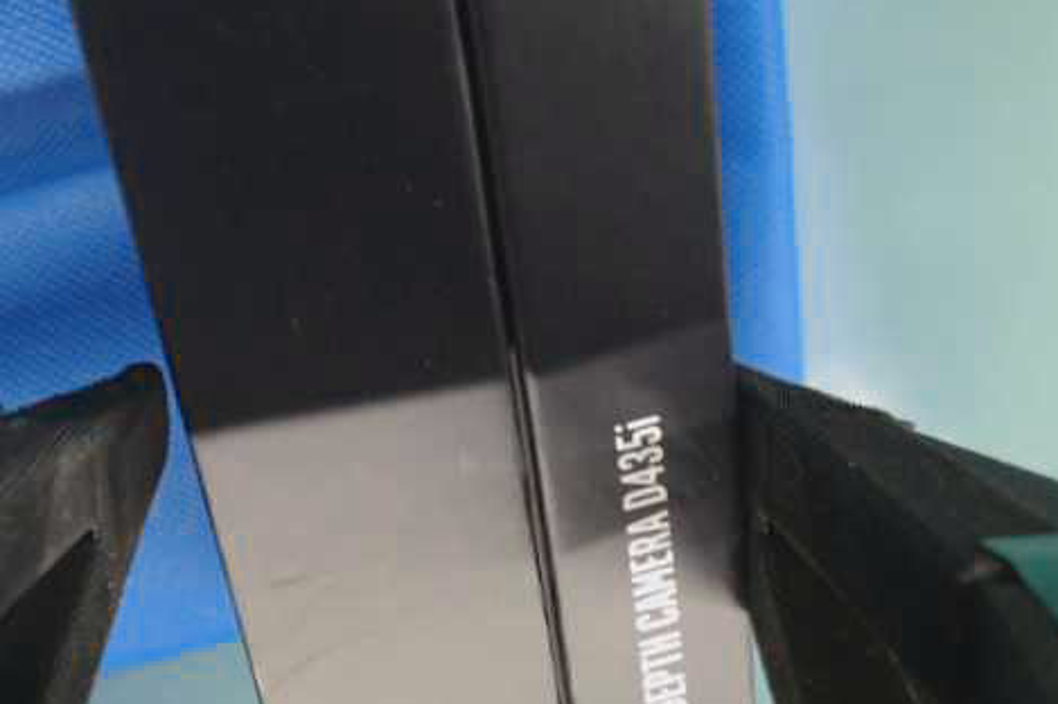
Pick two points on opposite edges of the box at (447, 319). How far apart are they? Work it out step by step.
Actual size ~ 5.2 cm
Edges: (163, 339), (728, 301)
Size in pixels = sqrt((728 - 163)**2 + (339 - 301)**2) = 566 px
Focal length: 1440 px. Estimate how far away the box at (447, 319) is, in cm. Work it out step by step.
Distance from the camera = focal length * actual size / size in pixels = 1440 * 5.2 / 566 = 13.2 cm
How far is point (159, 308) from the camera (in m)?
0.12
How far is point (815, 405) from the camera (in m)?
0.14
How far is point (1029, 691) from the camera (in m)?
0.09
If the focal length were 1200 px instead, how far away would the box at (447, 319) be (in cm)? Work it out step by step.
Distance from the camera = focal length * actual size / size in pixels = 1200 * 5.2 / 566 = 11.0 cm
